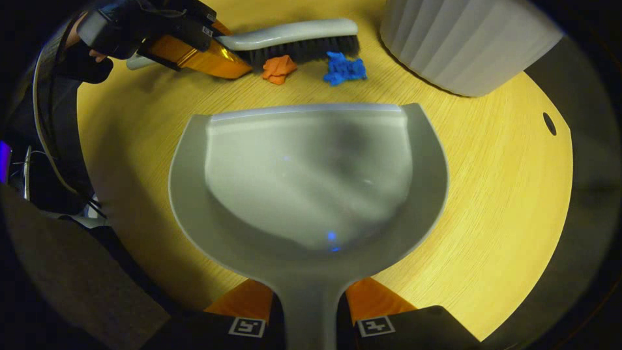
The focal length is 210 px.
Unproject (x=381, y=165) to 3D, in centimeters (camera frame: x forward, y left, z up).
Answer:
(16.5, -5.9, 0.9)

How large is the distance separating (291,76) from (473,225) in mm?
272

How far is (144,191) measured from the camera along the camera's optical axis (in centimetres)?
18.9

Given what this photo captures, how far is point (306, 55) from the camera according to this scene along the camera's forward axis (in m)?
0.206

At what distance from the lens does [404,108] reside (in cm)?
16.9

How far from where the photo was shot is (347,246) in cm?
14.6

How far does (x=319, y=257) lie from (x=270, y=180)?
7.9 centimetres

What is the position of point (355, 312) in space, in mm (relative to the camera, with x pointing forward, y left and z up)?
(79, -22, -76)

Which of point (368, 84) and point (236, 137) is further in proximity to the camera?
point (368, 84)

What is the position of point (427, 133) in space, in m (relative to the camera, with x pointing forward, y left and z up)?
(0.147, -0.094, 0.038)

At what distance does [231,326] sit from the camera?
0.060 m

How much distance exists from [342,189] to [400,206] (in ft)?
0.161

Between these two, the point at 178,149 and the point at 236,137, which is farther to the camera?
the point at 236,137

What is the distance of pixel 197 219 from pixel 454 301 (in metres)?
0.264

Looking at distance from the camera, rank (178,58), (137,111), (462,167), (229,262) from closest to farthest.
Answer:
(229,262) → (178,58) → (462,167) → (137,111)

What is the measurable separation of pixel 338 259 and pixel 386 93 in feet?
0.635

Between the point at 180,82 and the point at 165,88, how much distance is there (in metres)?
0.028

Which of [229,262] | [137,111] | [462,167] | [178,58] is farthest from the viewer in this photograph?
[137,111]

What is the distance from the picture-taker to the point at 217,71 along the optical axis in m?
0.176

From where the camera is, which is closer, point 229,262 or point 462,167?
point 229,262

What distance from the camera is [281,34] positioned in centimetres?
16.5

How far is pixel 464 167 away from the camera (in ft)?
0.580

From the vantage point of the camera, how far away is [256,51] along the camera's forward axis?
178mm
